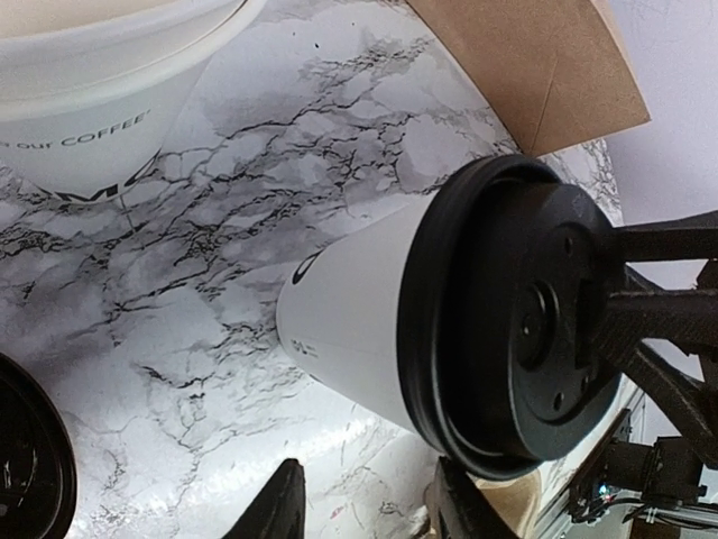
Find the gripper-frame vertical offset from the pointing axis to the brown bag at pixel (546, 61). -> Looks like 14 cm up.
Distance and direction, both horizontal and vertical, from the gripper's aim to the cup at pixel (88, 143)? -> Move 6 cm to the left and 9 cm up to align with the cup at pixel (88, 143).
If I wanted my jaws lined up with the brown bag at pixel (546, 61), how far would I slide sideways? -> 13 cm to the right to line up with the brown bag at pixel (546, 61).
how much further forward from fingertips to the brown bag at pixel (546, 61) -> Something like 21 cm.
